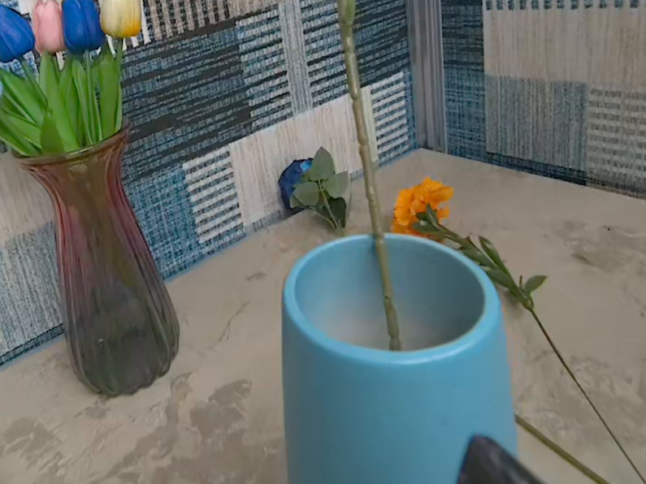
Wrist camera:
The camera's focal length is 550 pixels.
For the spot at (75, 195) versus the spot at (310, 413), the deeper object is the spot at (75, 195).
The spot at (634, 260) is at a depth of 24 inches.
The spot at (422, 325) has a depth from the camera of 9 inches.
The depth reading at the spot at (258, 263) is 25 inches.
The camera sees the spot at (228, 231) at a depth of 28 inches.
